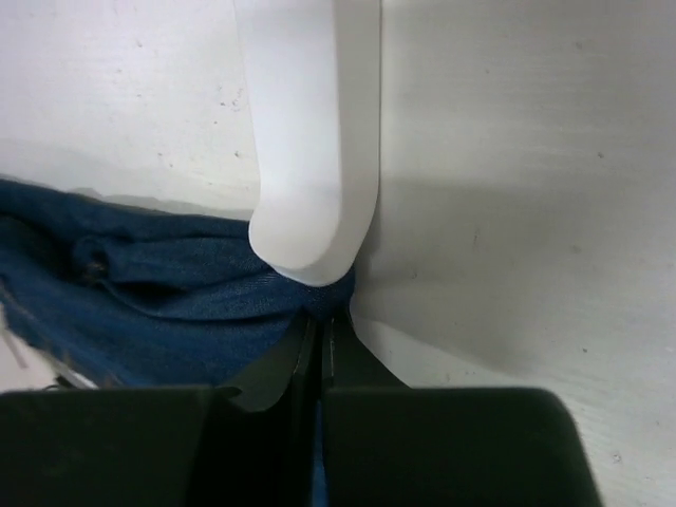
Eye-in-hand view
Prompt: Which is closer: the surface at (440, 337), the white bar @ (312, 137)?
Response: The white bar @ (312, 137) is closest.

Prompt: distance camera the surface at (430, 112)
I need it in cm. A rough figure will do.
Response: Close to 10 cm.

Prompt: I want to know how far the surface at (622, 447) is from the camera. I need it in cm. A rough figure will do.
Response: 11 cm or so.

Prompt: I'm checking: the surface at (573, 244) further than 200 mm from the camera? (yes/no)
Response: no

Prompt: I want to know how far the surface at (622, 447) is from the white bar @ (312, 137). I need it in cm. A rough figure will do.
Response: ~12 cm

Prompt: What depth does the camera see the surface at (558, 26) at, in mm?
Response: I'd estimate 78 mm.

